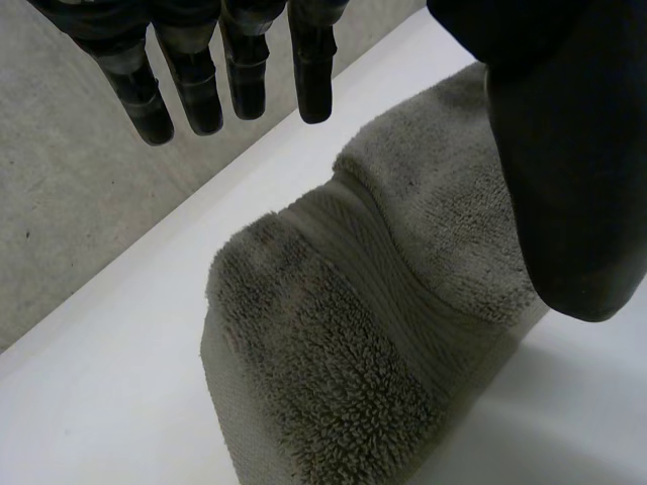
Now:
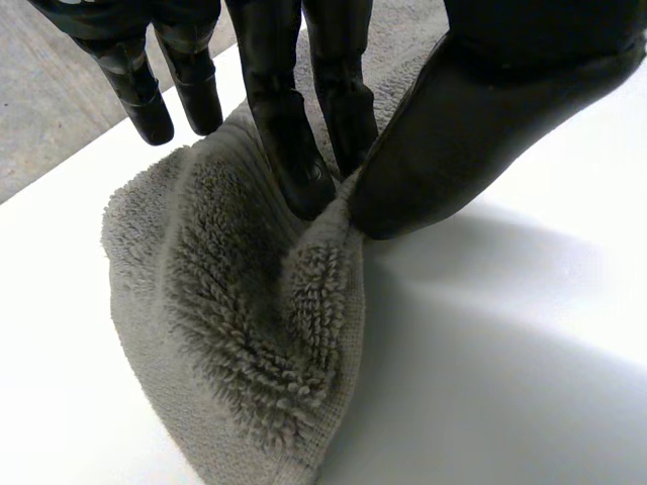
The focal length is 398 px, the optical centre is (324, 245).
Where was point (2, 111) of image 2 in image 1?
[110, 188]
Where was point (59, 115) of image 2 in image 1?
[152, 186]
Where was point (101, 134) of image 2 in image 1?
[185, 200]
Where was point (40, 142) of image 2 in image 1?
[138, 211]
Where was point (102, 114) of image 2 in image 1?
[186, 182]
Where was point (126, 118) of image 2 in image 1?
[206, 184]
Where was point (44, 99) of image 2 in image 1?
[141, 174]
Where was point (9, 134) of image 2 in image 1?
[115, 206]
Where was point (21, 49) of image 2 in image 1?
[125, 136]
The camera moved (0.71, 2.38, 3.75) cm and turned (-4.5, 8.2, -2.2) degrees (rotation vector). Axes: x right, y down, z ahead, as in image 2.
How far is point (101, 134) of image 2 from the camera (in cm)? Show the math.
Match in image 1: (185, 200)
Lens distortion: small
Corrected for the turn = (185, 200) rotated by (4.5, -8.2, 2.2) degrees = (118, 157)
Disparity in y = 157 − 134 = 23 px
Pixels from centre = 157 − 245 = -88 px
Depth = (focal length × move down − pixels from centre × move ahead) / disparity = (398 × 2.38 − (-88) × 3.75) / 23 = (947.24 − (-330)) / 23 = 1277.24 / 23 = 55.5 cm
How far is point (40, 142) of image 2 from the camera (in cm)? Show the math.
Match in image 1: (138, 211)
Lens distortion: small
Corrected for the turn = (138, 211) rotated by (4.5, -8.2, 2.2) degrees = (63, 166)
Disparity in y = 166 − 142 = 24 px
Pixels from centre = 166 − 245 = -79 px
Depth = (focal length × move down − pixels from centre × move ahead) / disparity = (398 × 2.38 − (-79) × 3.75) / 24 = (947.24 − (-296.25)) / 24 = 1243.49 / 24 = 51.8 cm
